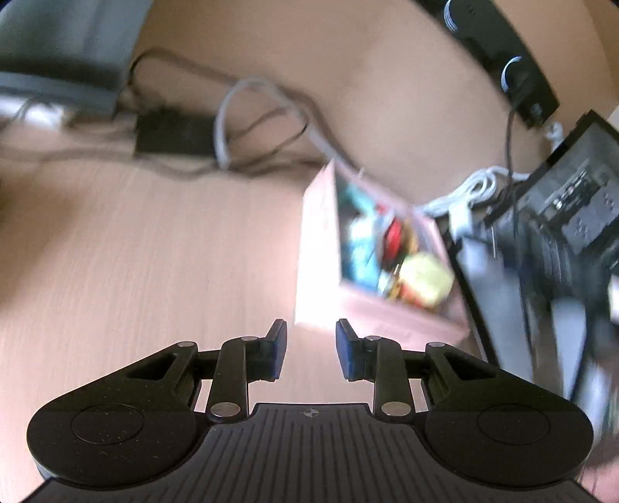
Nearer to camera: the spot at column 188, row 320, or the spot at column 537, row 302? The spot at column 188, row 320
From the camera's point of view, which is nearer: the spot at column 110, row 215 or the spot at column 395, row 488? The spot at column 395, row 488
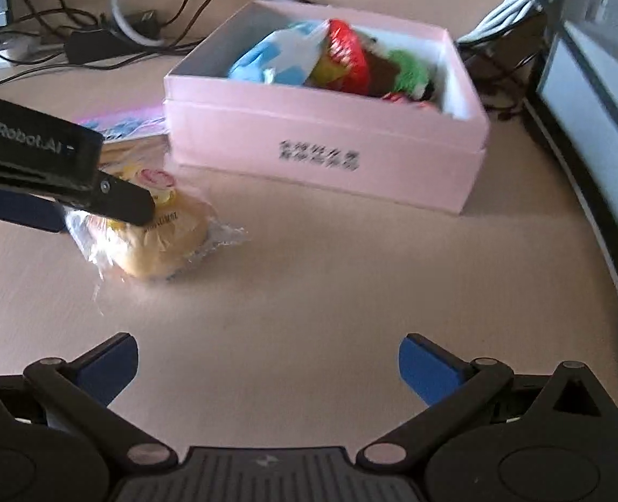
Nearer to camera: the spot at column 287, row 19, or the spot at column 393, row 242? The spot at column 393, row 242
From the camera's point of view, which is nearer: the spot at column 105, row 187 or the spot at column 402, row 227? The spot at column 105, row 187
